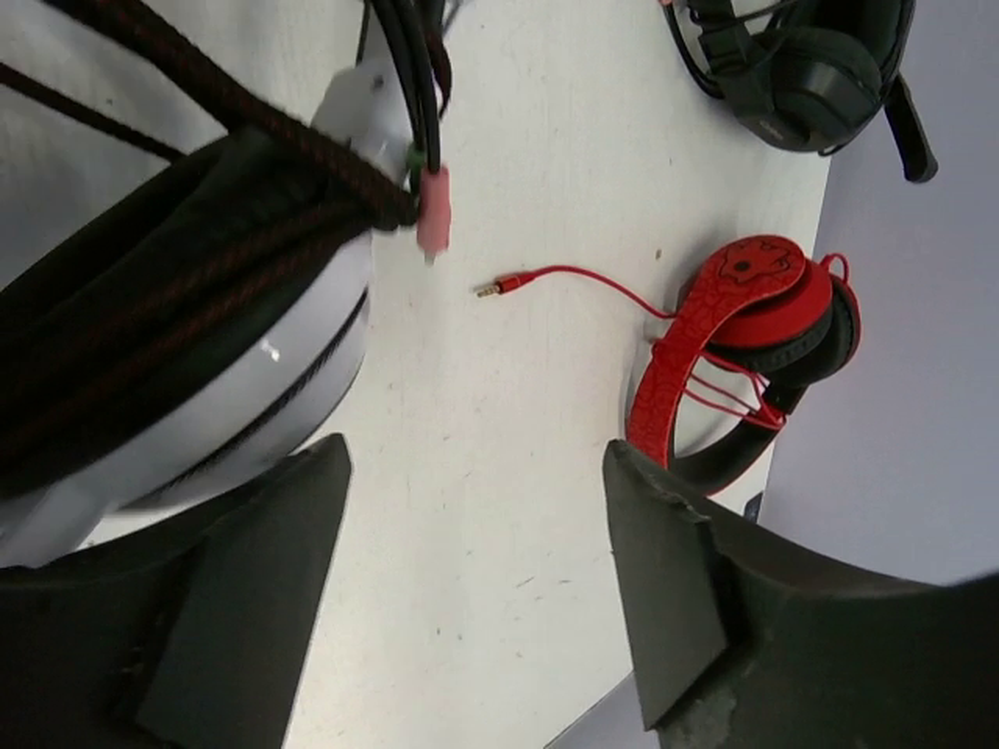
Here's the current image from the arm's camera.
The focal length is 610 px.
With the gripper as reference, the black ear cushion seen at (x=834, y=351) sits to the right.
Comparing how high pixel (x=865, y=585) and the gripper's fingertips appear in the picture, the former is lower.
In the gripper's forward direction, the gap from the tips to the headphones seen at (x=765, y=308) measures 18 cm.
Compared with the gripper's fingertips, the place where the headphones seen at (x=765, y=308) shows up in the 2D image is higher.
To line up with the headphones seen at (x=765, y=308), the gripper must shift right.
